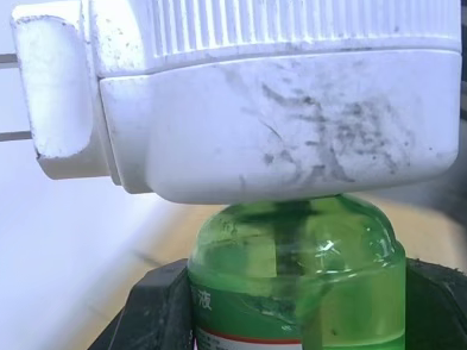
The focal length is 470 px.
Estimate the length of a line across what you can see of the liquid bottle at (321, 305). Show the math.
True size ≈ 3.8 cm
Edges: (192, 316), (405, 299)
Size in the image = √((405 − 192)² + (316 − 299)²) = 214 px
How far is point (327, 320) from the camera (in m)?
0.07
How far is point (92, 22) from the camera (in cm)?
6.2
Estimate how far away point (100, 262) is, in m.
0.34
